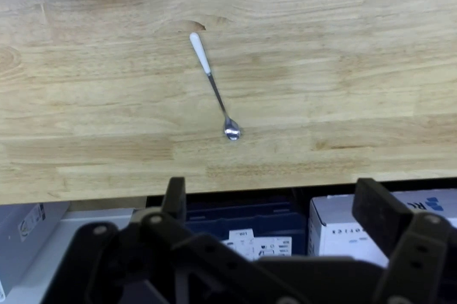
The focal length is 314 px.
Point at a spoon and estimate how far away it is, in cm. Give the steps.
Location: (214, 87)
Edge pixels: (193, 32), (235, 139)
Size in pixels = √((235 - 193)² + (139 - 32)²) = 115 px
Physical size ≈ 17.6 cm
Depth = focal length × physical size / size in pixels = 314 × 17.6 / 115 = 48.1 cm
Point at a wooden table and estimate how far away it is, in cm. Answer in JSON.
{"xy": [66, 103], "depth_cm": 49.7}
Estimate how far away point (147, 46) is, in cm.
45.8
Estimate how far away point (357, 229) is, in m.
0.788
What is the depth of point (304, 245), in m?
0.910
